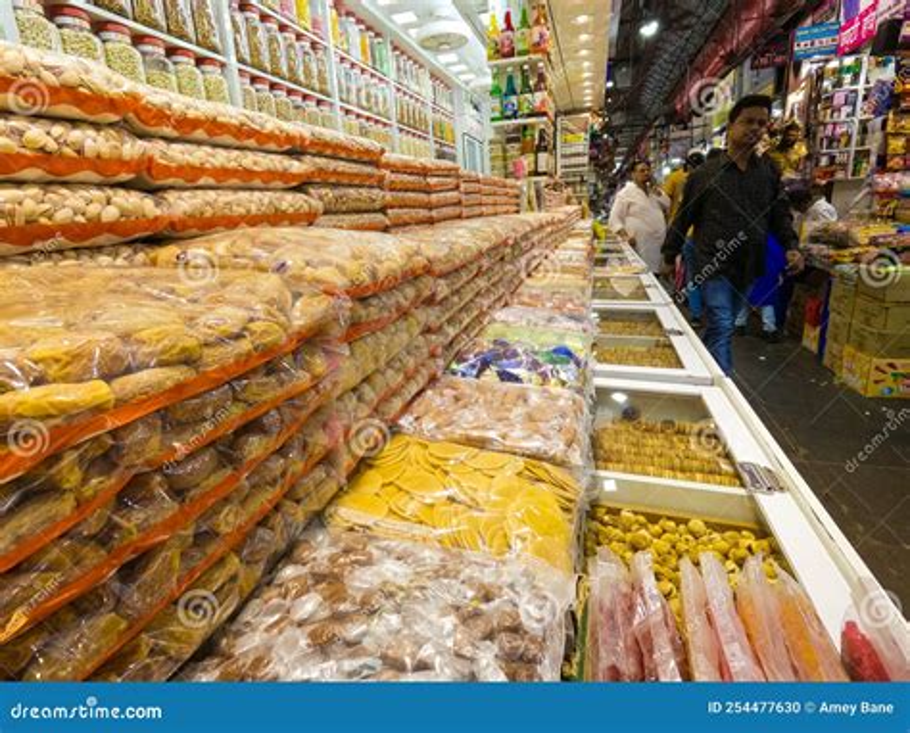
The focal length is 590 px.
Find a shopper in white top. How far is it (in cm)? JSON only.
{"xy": [642, 215], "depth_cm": 464.4}
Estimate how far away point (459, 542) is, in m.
1.018
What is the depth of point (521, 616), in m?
0.890
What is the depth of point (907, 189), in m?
4.758
